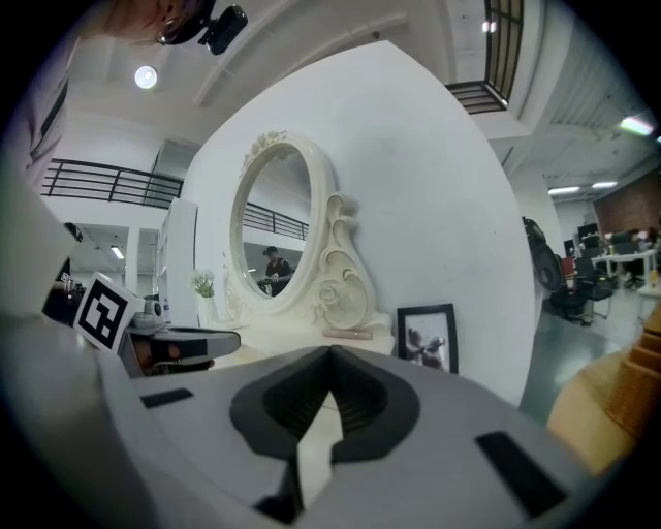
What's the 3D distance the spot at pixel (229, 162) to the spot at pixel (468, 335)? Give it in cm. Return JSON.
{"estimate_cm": 144.0}
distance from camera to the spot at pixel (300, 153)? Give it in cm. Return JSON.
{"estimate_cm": 43.4}
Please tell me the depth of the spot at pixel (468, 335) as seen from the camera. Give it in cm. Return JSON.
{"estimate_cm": 23.0}
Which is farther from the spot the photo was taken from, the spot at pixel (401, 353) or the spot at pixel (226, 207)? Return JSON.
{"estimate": "spot at pixel (226, 207)"}
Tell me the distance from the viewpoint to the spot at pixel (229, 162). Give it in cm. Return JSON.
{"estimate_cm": 84.9}
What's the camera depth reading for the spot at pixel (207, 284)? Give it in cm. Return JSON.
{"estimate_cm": 62.8}
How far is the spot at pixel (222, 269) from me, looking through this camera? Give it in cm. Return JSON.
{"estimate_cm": 66.0}
